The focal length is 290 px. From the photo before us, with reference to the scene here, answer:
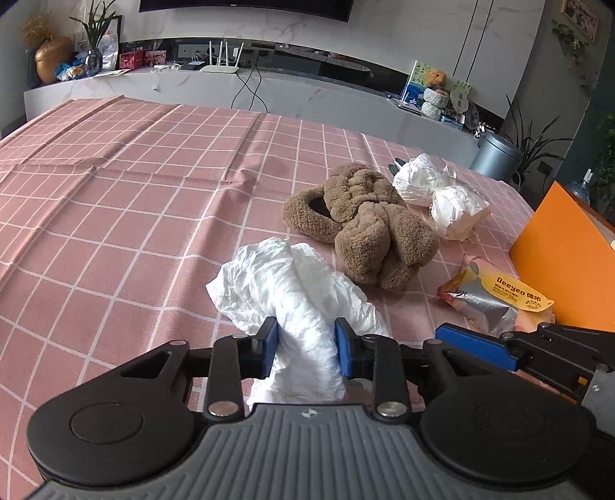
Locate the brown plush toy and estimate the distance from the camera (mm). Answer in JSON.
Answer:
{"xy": [365, 227], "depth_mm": 183}

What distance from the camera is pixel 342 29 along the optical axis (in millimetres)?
1194

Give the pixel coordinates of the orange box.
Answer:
[569, 262]

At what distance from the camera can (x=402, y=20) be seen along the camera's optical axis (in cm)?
111.7

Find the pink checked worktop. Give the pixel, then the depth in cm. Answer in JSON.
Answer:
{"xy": [135, 200], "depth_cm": 23.1}

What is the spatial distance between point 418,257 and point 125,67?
1970 mm

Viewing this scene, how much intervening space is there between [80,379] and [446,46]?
192.4 cm

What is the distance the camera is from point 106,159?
0.27 m

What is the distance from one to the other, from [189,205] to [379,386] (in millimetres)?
229

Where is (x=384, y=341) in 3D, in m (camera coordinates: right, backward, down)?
(0.028, -0.102, 0.031)

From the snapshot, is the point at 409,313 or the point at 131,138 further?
the point at 131,138

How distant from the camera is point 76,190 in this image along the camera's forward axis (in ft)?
0.72

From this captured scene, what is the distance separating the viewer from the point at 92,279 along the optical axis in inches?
6.42

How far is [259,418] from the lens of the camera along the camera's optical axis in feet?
0.19

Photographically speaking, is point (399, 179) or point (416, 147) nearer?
point (399, 179)

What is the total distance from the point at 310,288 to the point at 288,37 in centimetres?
165.1

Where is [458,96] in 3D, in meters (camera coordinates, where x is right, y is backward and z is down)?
(0.889, -1.339, -0.957)

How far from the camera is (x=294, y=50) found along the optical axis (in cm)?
130.0

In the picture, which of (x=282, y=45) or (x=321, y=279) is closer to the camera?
(x=321, y=279)

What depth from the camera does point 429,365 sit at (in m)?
0.08
